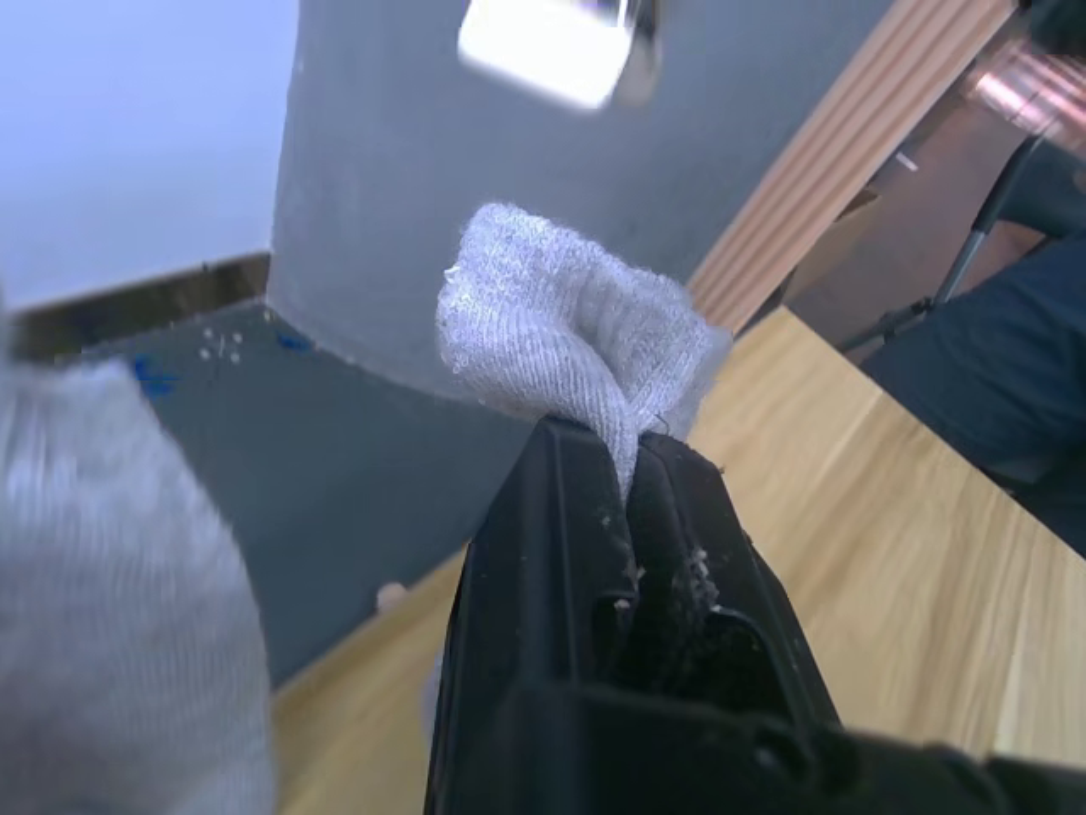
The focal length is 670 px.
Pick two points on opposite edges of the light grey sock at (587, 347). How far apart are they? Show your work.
Actual span ≈ 4.4 cm
Endpoints: (457, 263), (695, 417)
Apparent span = √((695 − 457)² + (417 − 263)²) = 283 px
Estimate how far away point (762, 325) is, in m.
0.379
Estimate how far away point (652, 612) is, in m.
0.069
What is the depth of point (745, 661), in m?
0.062
